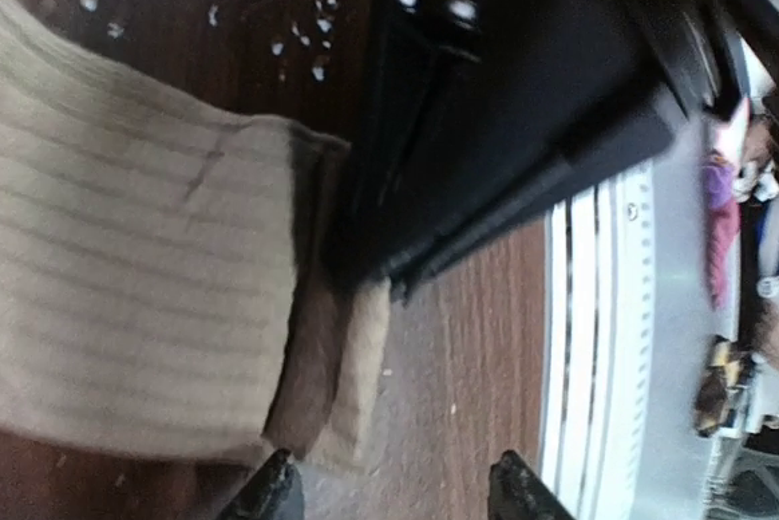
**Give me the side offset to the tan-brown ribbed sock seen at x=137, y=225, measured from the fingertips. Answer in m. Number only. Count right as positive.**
-0.054

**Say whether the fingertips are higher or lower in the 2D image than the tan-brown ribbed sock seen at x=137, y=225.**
lower

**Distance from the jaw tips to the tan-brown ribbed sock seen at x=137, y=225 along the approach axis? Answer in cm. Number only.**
1.4

